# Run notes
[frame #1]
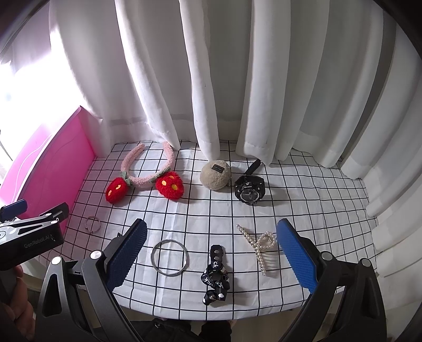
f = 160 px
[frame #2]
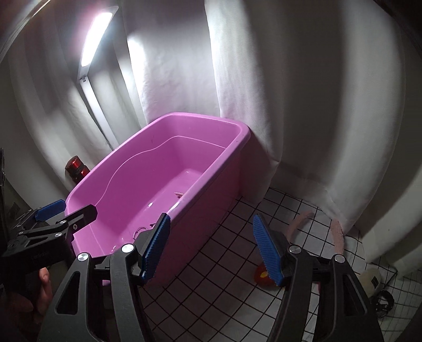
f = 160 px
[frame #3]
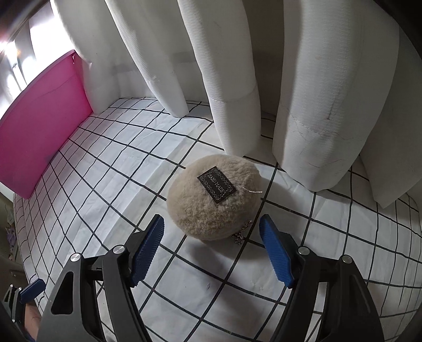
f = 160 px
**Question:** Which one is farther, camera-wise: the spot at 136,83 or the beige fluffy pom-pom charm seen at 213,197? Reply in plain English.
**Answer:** The spot at 136,83, it's more distant.

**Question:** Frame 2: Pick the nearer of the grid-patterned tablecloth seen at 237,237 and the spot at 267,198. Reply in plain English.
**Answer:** The grid-patterned tablecloth seen at 237,237, by the look of it.

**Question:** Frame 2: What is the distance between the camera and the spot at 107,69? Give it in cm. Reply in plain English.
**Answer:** About 35.7cm from the camera.

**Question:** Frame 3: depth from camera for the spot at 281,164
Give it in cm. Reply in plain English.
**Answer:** The camera is 14.9cm from the spot at 281,164.

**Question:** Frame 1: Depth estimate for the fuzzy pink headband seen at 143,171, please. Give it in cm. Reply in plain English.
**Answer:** I'd estimate 40.3cm.

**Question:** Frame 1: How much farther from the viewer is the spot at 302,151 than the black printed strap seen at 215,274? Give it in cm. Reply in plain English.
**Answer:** That's about 20.8cm.

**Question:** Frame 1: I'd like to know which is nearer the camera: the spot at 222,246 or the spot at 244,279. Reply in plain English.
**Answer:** Going with the spot at 244,279.

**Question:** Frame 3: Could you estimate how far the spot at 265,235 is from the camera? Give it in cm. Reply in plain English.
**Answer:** Maybe 10.2cm.

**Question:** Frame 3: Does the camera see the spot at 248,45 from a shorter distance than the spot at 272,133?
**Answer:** yes

